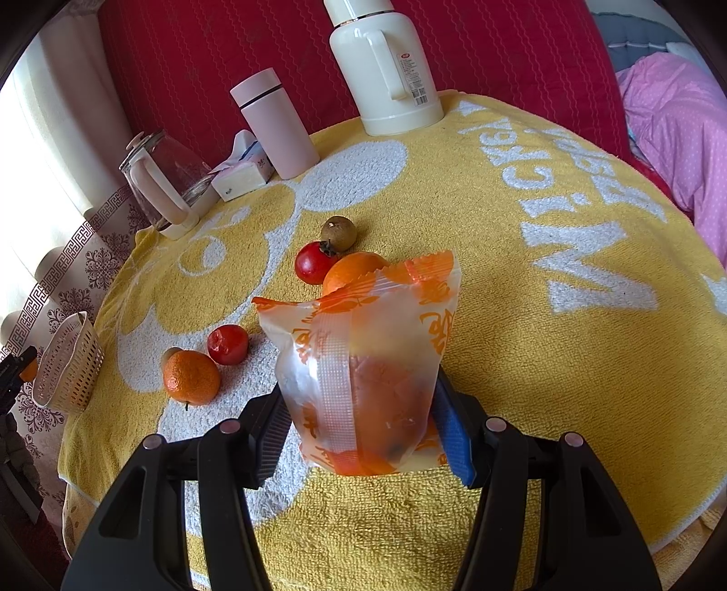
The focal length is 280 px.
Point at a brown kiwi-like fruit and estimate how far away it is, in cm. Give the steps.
Position in the image: (339, 232)
Edges: (325, 222), (352, 245)
Apparent size = sqrt((352 - 325)^2 + (245 - 222)^2) = 35 px
Real size ≈ 2.6 cm
Depth = focal length * real size / apparent size = 280 * 2.6 / 35 = 20.8 cm
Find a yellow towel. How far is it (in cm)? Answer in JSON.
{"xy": [589, 325], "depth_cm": 10.3}
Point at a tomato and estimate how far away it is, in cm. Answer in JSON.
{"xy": [228, 341], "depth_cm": 16.2}
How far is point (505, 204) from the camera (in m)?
0.175
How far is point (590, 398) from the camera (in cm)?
8.4
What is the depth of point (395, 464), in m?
0.086
